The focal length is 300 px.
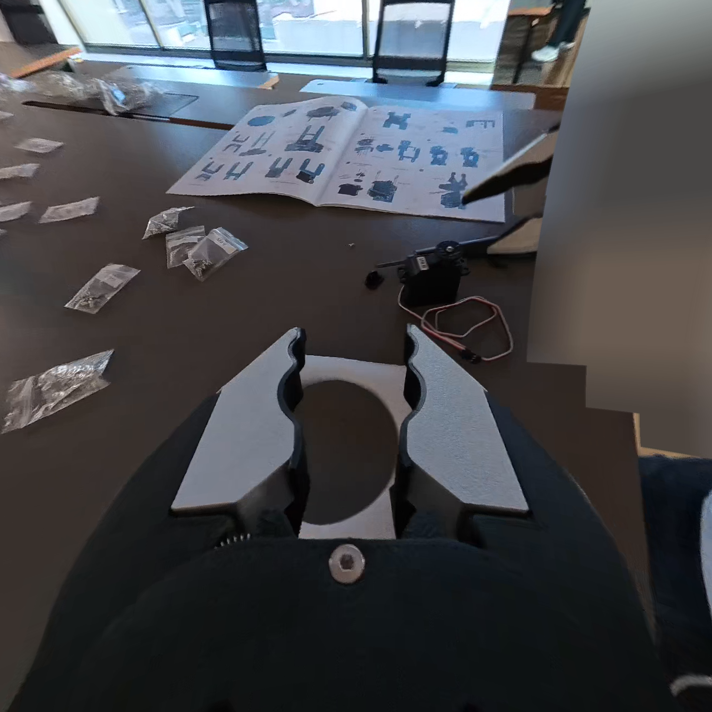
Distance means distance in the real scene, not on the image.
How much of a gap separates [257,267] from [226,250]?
41 mm

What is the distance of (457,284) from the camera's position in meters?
0.24

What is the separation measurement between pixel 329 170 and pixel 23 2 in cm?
368.4

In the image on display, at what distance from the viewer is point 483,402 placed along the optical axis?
0.09 m

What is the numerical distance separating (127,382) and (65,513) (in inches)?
3.59

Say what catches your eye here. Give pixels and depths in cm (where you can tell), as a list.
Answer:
- dark table (193, 327): 26.0 cm
- looped red-and-white wire (466, 327)
- open instruction booklet (346, 154): 40.6 cm
- thin black rod (477, 241): 29.4 cm
- servo (431, 279): 23.4 cm

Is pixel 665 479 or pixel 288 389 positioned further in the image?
pixel 665 479

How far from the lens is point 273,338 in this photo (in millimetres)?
249

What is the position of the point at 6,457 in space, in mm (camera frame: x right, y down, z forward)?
(-240, 70, 205)

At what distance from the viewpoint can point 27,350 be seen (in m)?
0.26

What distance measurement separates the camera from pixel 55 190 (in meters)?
0.41

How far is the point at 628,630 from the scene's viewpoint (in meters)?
0.05

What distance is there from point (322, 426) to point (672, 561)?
0.30 metres

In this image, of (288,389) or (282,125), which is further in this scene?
(282,125)

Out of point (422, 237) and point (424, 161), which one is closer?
point (422, 237)

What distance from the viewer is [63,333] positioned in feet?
0.87

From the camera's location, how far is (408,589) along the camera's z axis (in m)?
0.05

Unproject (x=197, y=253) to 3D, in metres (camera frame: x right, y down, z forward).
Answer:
(-0.160, -0.103, 0.302)
